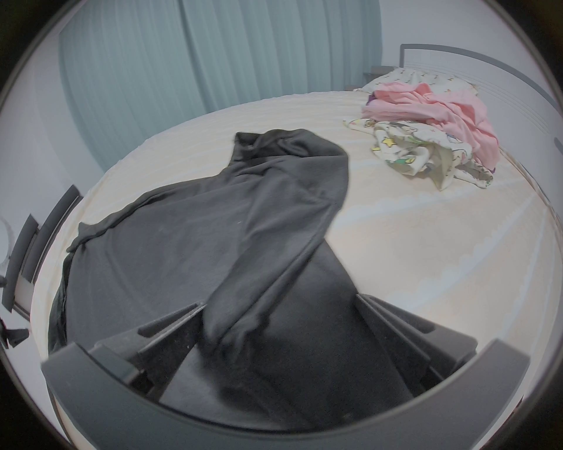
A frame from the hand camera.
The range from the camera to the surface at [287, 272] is 93 mm.
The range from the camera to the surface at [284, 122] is 313 mm.
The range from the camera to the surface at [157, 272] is 101 mm.
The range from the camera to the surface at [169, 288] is 91 mm.
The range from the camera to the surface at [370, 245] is 99 mm.
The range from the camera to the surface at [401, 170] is 145 mm.
